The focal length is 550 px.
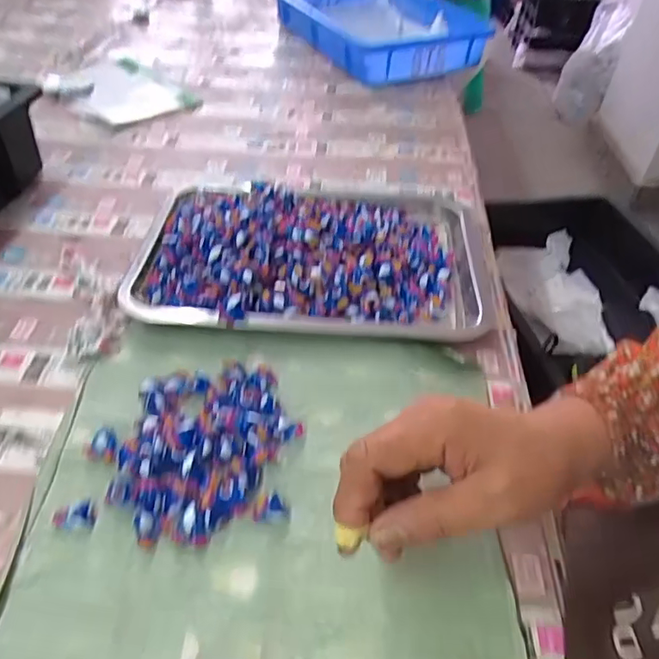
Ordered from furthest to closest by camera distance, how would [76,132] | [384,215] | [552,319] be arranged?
[552,319] > [76,132] > [384,215]

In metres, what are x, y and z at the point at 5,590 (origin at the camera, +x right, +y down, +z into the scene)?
(-0.181, 0.146, 0.305)

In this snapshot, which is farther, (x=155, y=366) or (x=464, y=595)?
(x=155, y=366)

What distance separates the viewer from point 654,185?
1.872 meters

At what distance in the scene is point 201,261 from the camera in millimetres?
471

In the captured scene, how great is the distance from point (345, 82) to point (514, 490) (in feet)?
2.371

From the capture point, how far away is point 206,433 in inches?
14.26

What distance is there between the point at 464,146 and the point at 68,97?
0.532 meters

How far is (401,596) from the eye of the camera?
0.993 feet

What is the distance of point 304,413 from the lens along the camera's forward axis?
1.295ft

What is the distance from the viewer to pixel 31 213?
55.7 cm

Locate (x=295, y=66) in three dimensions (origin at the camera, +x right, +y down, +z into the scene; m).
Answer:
(-0.054, -0.417, 0.865)

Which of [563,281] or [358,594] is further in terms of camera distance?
[563,281]

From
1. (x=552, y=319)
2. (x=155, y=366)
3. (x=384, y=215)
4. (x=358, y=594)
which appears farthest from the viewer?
(x=552, y=319)

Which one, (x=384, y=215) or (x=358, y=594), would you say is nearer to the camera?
(x=358, y=594)

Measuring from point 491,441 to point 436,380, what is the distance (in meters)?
0.149

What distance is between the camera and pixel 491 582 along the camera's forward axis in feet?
1.030

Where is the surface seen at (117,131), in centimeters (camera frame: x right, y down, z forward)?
(-26.7, -24.9, 68.6)

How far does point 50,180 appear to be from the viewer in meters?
0.609

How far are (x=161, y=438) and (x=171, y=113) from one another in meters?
0.508

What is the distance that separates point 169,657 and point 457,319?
0.317 metres

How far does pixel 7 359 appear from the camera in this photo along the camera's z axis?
42.2cm

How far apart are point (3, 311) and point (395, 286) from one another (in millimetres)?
333
